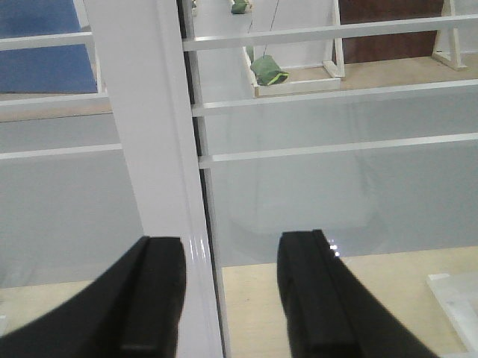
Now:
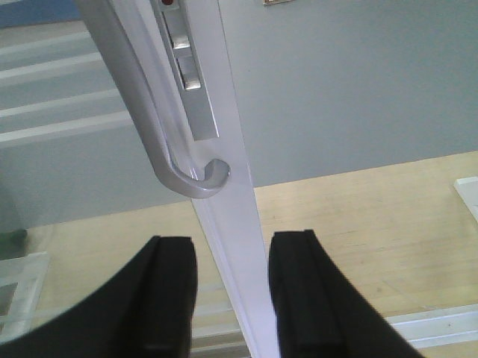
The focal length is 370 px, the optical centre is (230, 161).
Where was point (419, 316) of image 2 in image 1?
out of view
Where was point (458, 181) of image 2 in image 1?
[430, 277]
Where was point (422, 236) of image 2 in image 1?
hidden
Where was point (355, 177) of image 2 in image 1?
hidden
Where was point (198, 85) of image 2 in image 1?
moved
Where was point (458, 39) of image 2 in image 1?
hidden
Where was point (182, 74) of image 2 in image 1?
moved
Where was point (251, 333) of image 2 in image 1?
out of view
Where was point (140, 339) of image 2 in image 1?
on the gripper
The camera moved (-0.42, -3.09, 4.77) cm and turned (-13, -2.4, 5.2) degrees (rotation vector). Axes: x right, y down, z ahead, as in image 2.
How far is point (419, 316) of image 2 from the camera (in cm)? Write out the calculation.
In image 1: out of view, so can't triangulate
Depth by eye: about 96.7 cm
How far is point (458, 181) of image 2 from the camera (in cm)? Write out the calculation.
In image 1: (430, 277)
Lens distortion: small
With the camera's turn undone = (430, 277) rotated by (13, 2.4, -5.2) degrees = (448, 173)
Parallax in x = 448 - 458 = -10 px
Pixels from centre = 448 - 230 = 218 px
Depth = (focal length * move right - pixels from centre * move ahead) / parallax = (370 * (-0.42) - 218 * 4.77) / (-10) = (-155.4 - 1039.86) / (-10) = -1195.26 / (-10) = 119.5 cm
